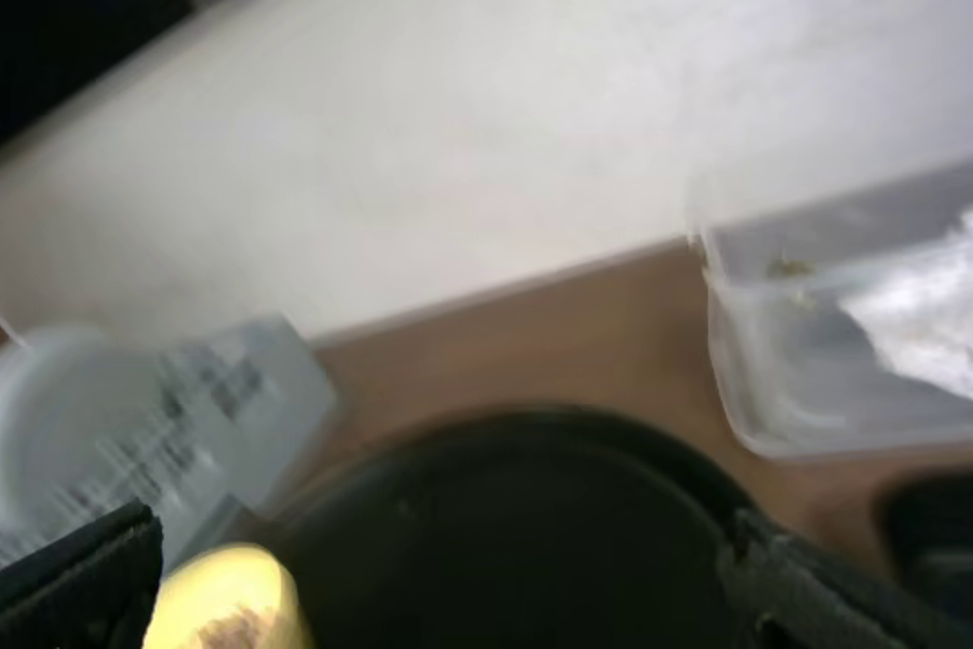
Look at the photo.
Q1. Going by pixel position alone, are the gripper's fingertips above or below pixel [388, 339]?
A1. Below

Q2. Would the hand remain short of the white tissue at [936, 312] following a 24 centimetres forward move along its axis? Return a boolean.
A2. False

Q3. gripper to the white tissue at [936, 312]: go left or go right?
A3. Right

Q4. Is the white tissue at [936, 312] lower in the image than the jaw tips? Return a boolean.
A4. False

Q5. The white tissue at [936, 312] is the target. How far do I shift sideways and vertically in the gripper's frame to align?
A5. 23.0 centimetres right and 3.6 centimetres down

